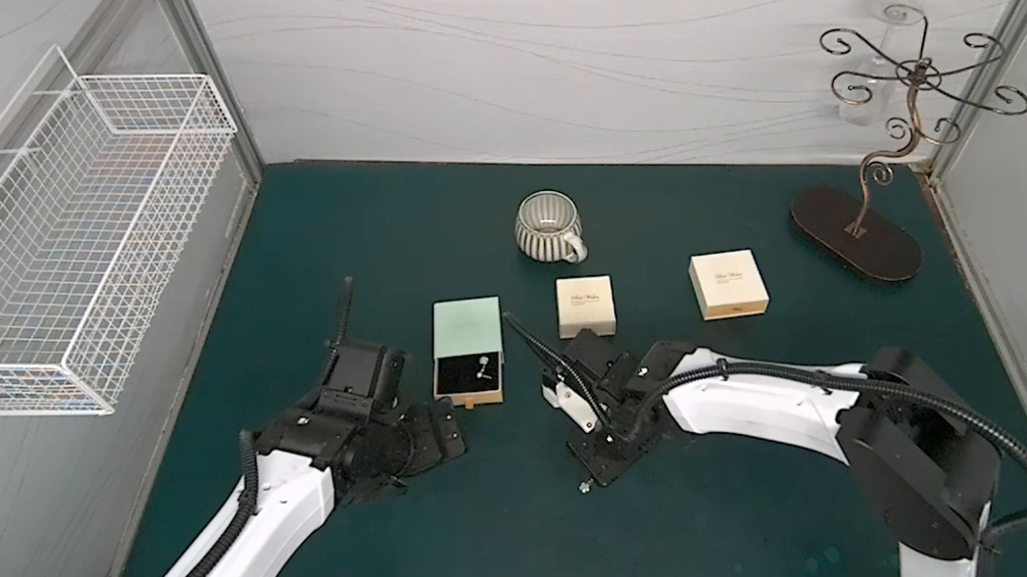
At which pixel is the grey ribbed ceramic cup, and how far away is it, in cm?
(543, 215), 105.8 cm
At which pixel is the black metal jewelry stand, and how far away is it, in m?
(837, 221), 1.136 m
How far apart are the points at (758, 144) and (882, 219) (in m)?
0.233
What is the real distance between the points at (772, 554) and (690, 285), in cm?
39.2
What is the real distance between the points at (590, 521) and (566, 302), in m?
0.296
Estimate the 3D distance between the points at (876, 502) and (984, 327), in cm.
67.3
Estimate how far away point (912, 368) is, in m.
0.524
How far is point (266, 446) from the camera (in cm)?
57.0
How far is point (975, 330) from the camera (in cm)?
105.5
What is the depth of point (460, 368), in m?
0.962
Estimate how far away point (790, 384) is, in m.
0.569
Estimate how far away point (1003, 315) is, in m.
1.116
